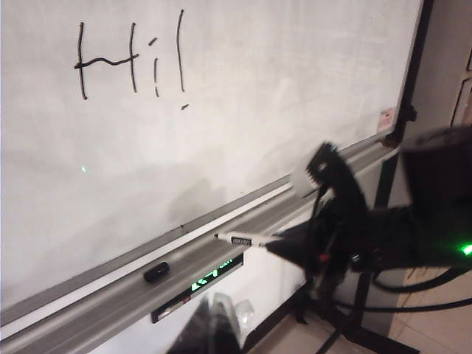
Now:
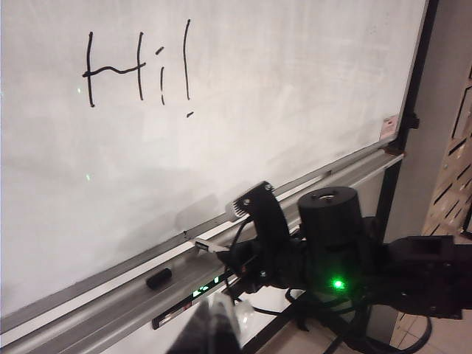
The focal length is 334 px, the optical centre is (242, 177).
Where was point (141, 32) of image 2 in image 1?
[134, 23]
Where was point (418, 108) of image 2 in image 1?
[415, 100]
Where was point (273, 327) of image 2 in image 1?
[272, 321]
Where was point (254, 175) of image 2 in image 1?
[251, 169]
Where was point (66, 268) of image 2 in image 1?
[61, 262]
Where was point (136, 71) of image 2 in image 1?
[129, 62]
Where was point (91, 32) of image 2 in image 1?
[81, 23]
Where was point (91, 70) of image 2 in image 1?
[83, 61]
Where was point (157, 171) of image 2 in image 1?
[152, 164]
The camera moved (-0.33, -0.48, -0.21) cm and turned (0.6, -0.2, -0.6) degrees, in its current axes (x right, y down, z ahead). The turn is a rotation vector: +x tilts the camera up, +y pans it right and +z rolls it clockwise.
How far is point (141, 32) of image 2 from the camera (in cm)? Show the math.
Same point in image 1: (134, 23)
Lens distortion: small
Without the rotation = (134, 23) rotated by (-0.6, 0.2, 0.6) degrees = (137, 26)
Shift in y = 26 − 32 = -6 px, too small to triangulate
Estimated depth ≈ 35.2 cm
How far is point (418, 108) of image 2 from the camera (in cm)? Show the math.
Same point in image 1: (415, 100)
Lens distortion: small
Without the rotation = (415, 100) rotated by (-0.6, 0.2, 0.6) degrees = (417, 105)
Shift in y = 105 − 108 = -3 px, too small to triangulate
Estimated depth ≈ 104.1 cm
